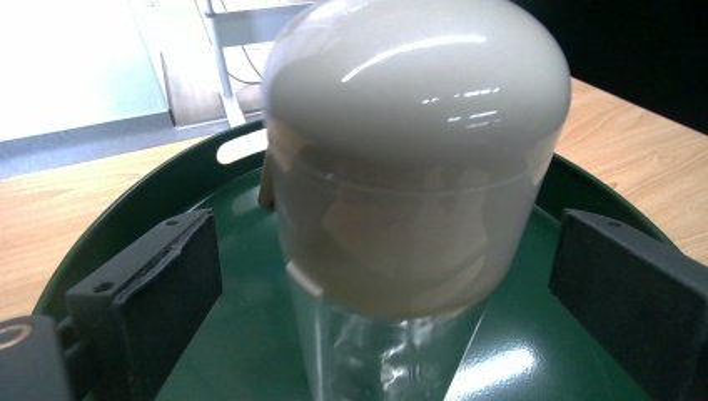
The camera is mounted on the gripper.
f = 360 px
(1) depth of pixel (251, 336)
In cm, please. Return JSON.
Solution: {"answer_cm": 19.2}
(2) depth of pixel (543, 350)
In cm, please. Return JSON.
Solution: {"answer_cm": 18.8}
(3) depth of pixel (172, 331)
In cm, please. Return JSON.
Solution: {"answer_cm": 7.2}
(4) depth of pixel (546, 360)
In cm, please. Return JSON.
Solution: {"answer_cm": 18.4}
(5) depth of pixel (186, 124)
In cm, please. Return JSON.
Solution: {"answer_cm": 153.9}
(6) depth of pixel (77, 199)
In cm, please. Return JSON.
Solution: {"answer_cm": 27.7}
